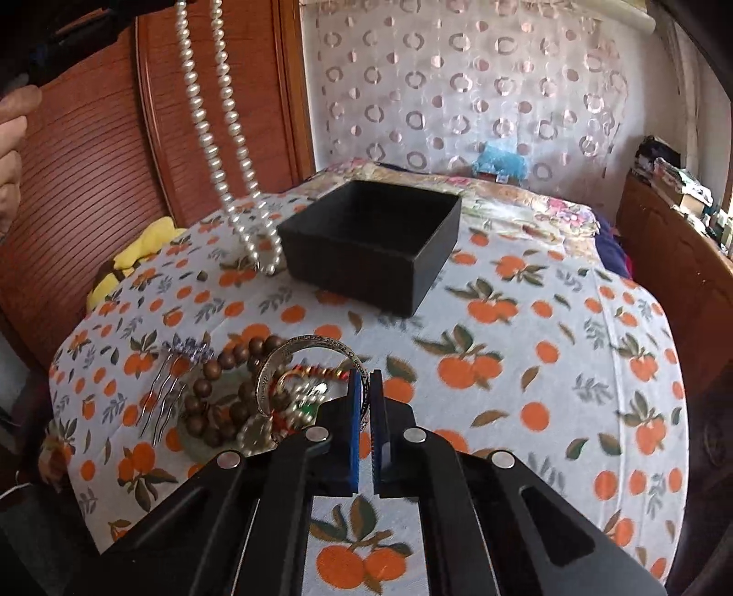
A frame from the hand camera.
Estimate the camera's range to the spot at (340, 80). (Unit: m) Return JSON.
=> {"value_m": 1.631}
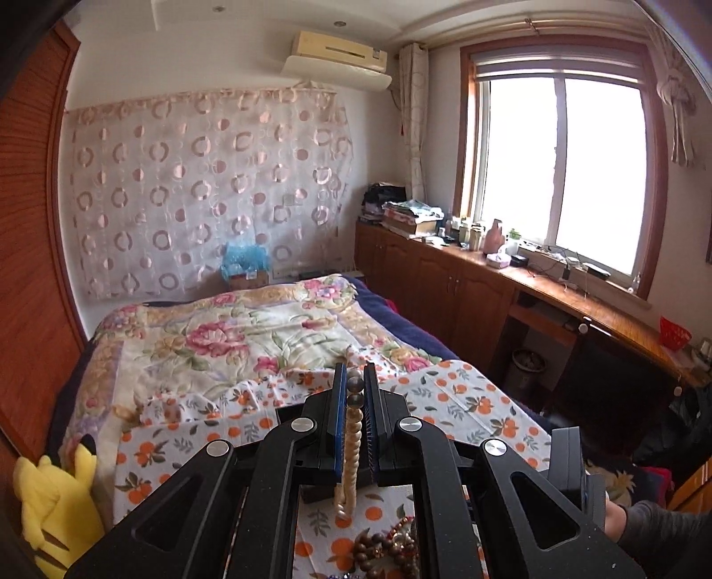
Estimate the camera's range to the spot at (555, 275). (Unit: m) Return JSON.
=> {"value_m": 1.285}
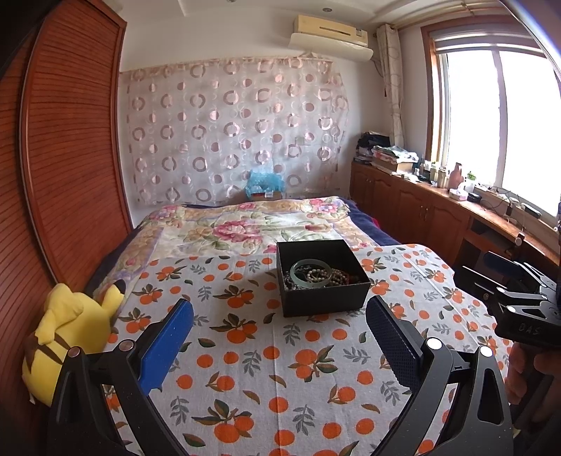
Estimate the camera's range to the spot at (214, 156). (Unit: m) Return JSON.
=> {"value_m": 1.921}
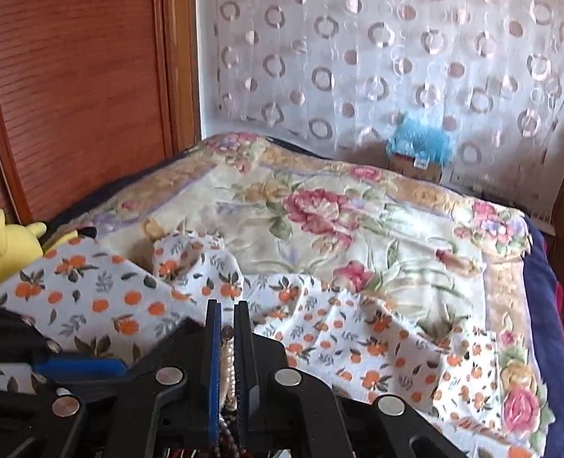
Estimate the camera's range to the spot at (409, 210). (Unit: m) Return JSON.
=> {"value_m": 1.106}
